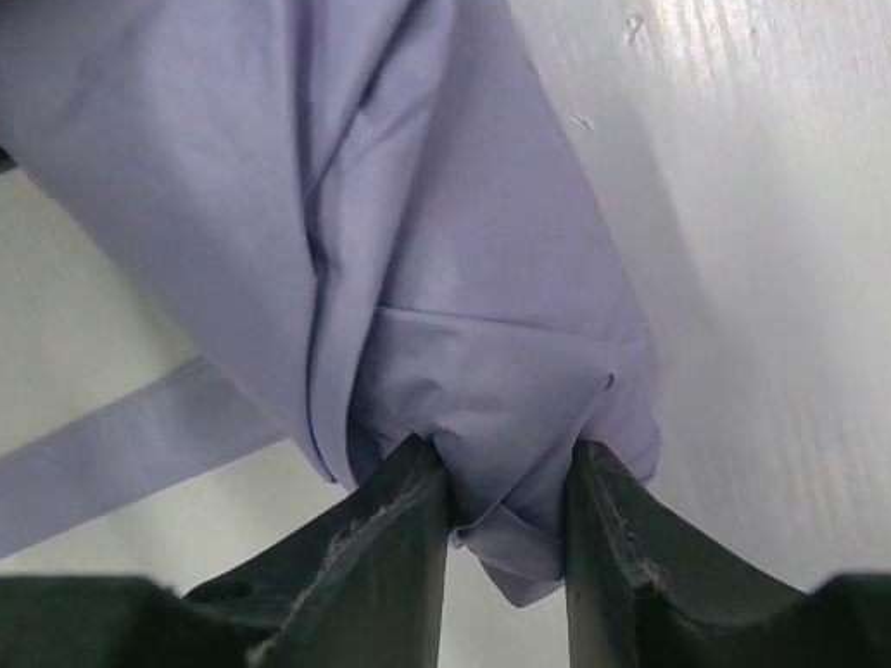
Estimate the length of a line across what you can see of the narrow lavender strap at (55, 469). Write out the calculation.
Real size ≈ 2.9 cm
Edges: (42, 437), (79, 523)
Size in the image = √((79 − 42)² + (523 − 437)²) = 94 px
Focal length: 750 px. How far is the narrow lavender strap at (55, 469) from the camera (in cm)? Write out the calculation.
Depth = focal length × real size ÷ size in the image = 750 × 2.9 ÷ 94 = 23.1 cm
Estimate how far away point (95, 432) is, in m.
0.22
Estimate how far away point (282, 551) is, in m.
0.09
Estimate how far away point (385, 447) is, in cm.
14.4
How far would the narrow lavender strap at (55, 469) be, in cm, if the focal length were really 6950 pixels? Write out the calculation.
Depth = focal length × real size ÷ size in the image = 6950 × 2.9 ÷ 94 = 214.4 cm
